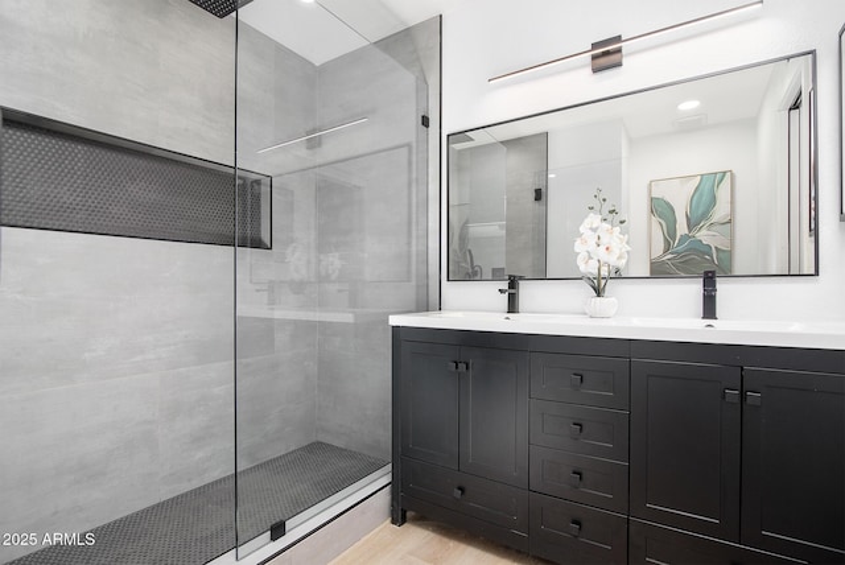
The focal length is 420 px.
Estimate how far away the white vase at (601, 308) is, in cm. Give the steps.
Edge pixels: (585, 307), (618, 307)
Actual span ≈ 14.7 cm
Span in pixels = 618 − 585 = 33 px
Depth = focal length × actual span ÷ span in pixels = 420 × 14.7 ÷ 33 = 187.1 cm
